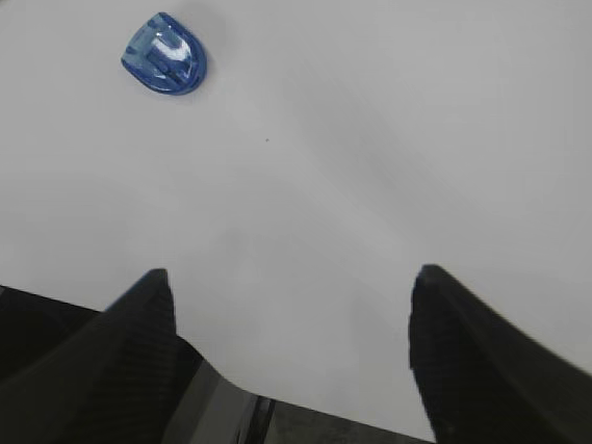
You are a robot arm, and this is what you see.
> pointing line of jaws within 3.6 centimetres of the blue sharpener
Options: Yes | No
No
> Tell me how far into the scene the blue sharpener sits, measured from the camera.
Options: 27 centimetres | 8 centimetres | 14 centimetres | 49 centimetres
27 centimetres
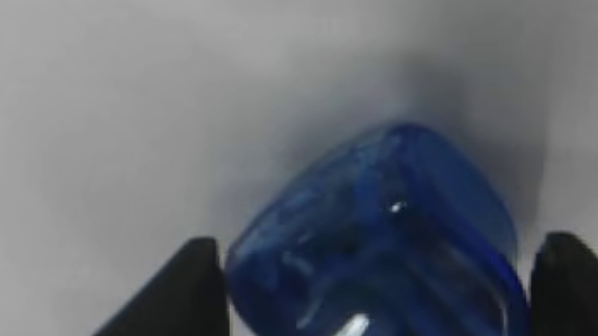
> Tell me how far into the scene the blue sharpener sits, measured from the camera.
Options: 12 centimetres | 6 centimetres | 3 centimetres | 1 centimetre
12 centimetres
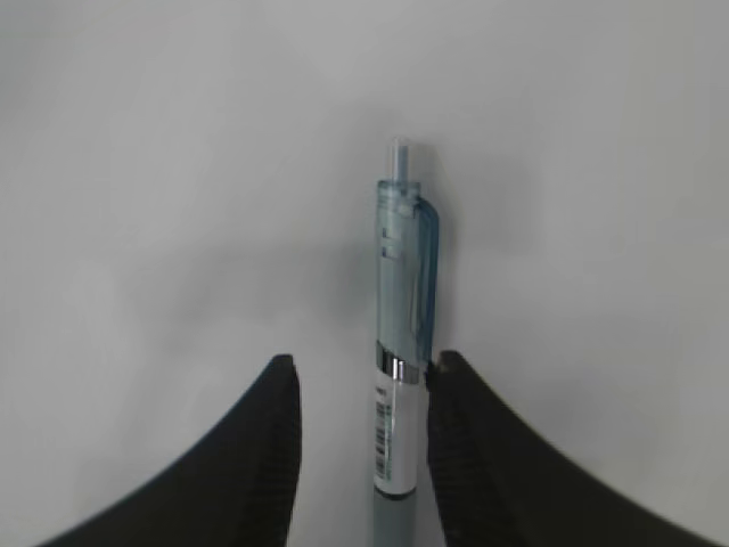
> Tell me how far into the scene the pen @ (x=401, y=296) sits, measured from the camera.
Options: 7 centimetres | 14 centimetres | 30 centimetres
14 centimetres
